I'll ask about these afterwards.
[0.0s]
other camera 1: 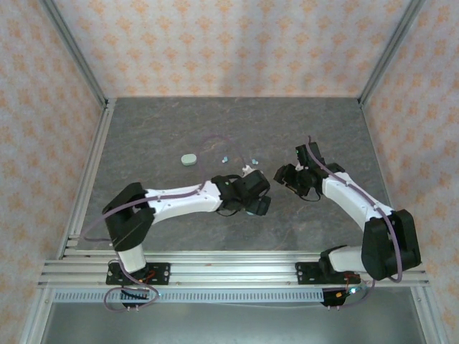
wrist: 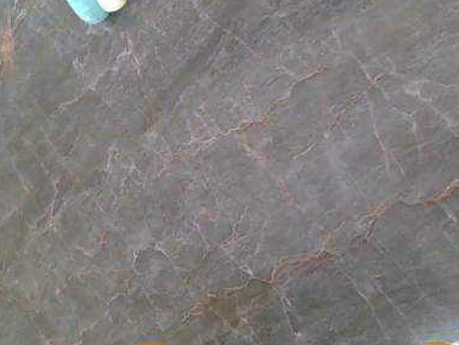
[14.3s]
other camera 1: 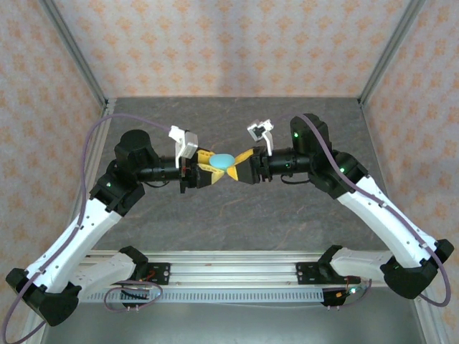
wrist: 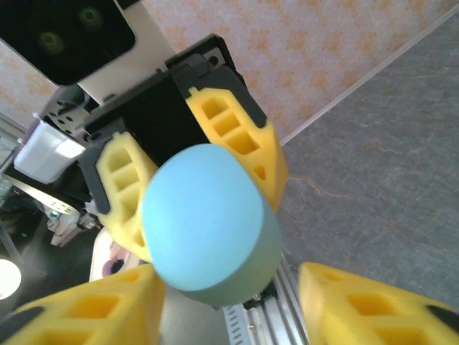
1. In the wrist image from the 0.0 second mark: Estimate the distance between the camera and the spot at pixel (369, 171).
~0.154 metres.
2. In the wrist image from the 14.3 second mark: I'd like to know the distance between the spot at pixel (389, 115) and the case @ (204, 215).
~0.599 metres.
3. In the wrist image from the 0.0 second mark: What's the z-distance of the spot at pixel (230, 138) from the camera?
~0.185 metres.
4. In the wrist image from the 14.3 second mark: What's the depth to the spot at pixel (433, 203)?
~0.423 metres.
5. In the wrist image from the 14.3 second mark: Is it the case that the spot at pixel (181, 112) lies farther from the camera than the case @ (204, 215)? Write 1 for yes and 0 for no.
1
